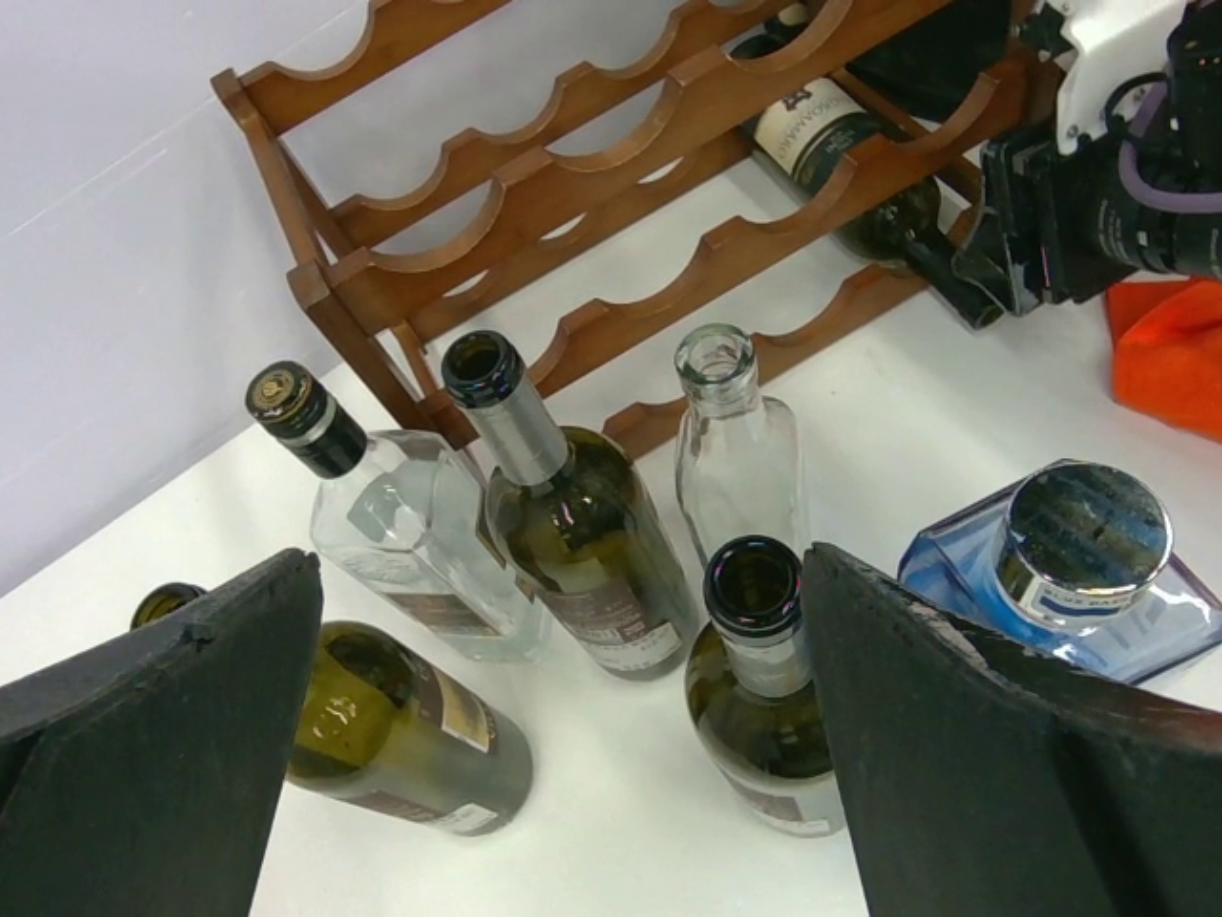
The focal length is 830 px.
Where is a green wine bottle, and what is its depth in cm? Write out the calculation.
Location: (568, 516)
Opposite edges: (495, 553), (625, 459)
Span in the image = √((625 - 495)² + (553 - 459)²) = 160 px
Physical span ≈ 7.2 cm
Distance = focal length · physical span / span in the image = 830 · 7.2 / 160 = 37.4 cm
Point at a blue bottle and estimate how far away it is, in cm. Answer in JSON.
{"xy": [1083, 564], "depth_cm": 18.3}
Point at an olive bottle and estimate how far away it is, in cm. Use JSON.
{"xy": [396, 717], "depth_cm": 35.4}
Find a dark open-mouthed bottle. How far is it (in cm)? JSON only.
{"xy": [758, 669], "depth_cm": 24.9}
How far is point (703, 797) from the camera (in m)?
0.469
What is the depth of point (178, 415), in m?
0.690
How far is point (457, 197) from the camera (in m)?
0.611
